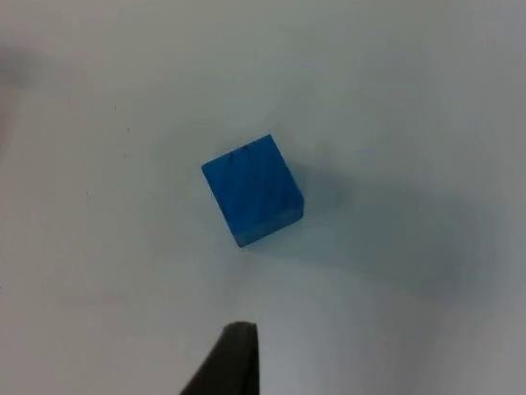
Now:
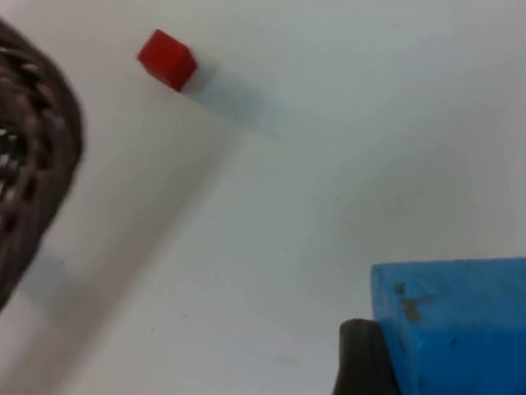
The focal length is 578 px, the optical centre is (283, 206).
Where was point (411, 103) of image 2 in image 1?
[153, 30]
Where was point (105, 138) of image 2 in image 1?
out of view
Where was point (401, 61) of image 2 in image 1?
out of view
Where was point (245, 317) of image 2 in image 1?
[41, 276]
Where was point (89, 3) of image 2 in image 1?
out of view
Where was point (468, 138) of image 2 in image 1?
[214, 48]
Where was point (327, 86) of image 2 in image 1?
[68, 35]
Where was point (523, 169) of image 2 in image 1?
[270, 63]
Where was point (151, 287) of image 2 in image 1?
out of view
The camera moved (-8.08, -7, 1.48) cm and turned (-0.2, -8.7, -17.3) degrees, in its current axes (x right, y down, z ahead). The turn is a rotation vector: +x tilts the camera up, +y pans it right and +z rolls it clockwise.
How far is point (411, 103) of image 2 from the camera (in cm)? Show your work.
Same point in image 1: (153, 30)
Lens distortion: small
Corrected for the turn = (153, 30) rotated by (0.2, 8.7, 17.3) degrees = (299, 13)
Disparity in x = 299 - 411 = -112 px
Pixels from centre = 299 - 283 = 16 px
Depth = (focal length × move right - pixels from centre × move ahead) / disparity = (578 × (-8.08) - 16 × 1.48) / (-112) = (-4670.24 - 23.68) / (-112) = -4693.92 / (-112) = 41.9 cm
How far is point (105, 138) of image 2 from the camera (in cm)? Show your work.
Same point in image 1: out of view, so can't triangulate
Estimated depth ≈ 43.4 cm
